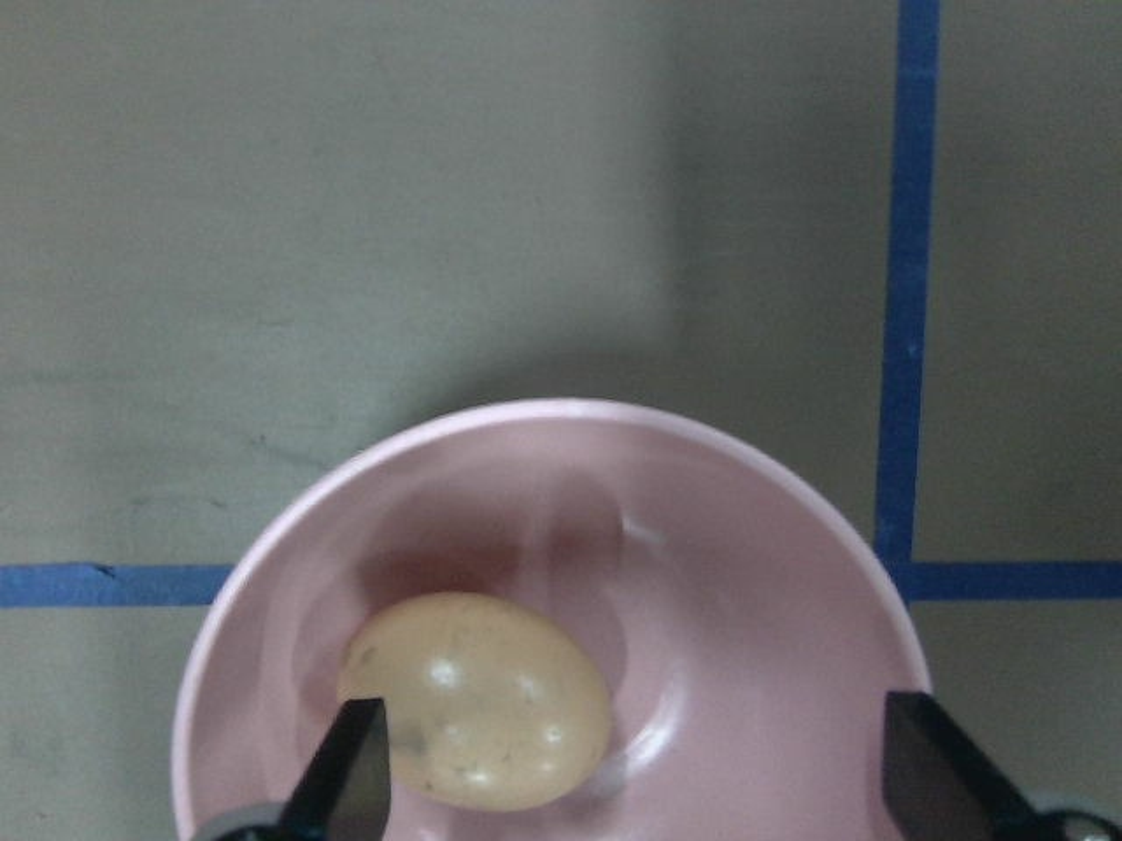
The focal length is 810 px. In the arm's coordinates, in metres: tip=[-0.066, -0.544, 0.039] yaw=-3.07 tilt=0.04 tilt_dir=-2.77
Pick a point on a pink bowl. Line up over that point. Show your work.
Pink bowl: at (745, 629)
Spot straight below the gripper: (613, 652)
Offset right in the picture ≈ 0.030 m
Offset up in the picture ≈ 0.009 m
Picture right, in the arm's axes = (cos(yaw), sin(yaw)) = (cos(-3.07), sin(-3.07)) = (-0.997, -0.072)
Picture up, in the arm's axes = (-sin(yaw), cos(yaw)) = (0.072, -0.997)
Move = offset right × picture right + offset up × picture up = 0.030 × (-0.997, -0.072) + 0.009 × (0.072, -0.997) = (-0.029, -0.011) m
Target = tip + move = (-0.066, -0.544) + (-0.029, -0.011) = (-0.095, -0.555) m
Length of the move = √((-0.029)² + (-0.011)²) = 0.031 m
Already lined up (within 0.02 m)? 0.031 ≥ 0.02, so no
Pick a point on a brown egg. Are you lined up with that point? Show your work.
Brown egg: at (497, 701)
Spot straight below the gripper: (613, 652)
Offset right in the picture ≈ -0.026 m
Offset up in the picture ≈ 0.001 m
Picture right, in the arm's axes = (cos(yaw), sin(yaw)) = (cos(-3.07), sin(-3.07)) = (-0.997, -0.072)
Picture up, in the arm's axes = (-sin(yaw), cos(yaw)) = (0.072, -0.997)
Move = offset right × picture right + offset up × picture up = -0.026 × (-0.997, -0.072) + 0.001 × (0.072, -0.997) = (0.026, 0.001) m
Target = tip + move = (-0.066, -0.544) + (0.026, 0.001) = (-0.040, -0.543) m
Length of the move = √(0.026² + 0.001²) = 0.026 m
Lined up (within 0.02 m)? 0.026 ≥ 0.02, so no
